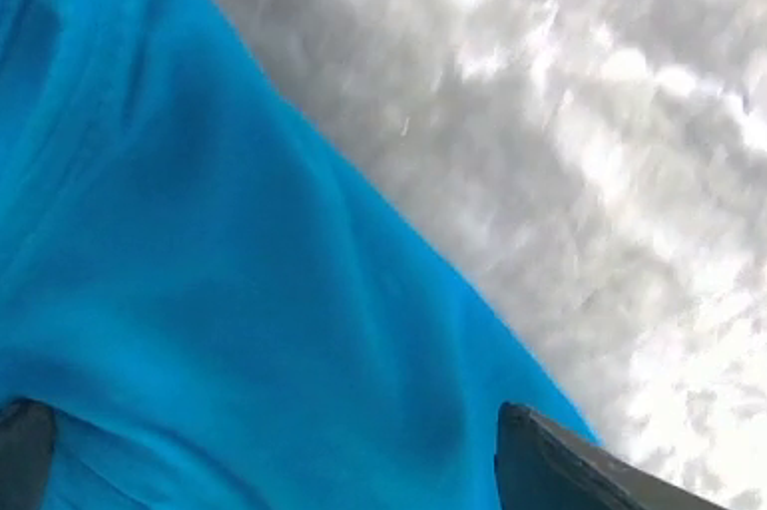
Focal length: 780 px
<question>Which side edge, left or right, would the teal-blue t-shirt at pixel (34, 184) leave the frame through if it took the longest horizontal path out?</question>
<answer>right</answer>
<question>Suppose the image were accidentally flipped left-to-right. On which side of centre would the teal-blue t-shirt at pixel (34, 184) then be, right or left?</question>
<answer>right</answer>
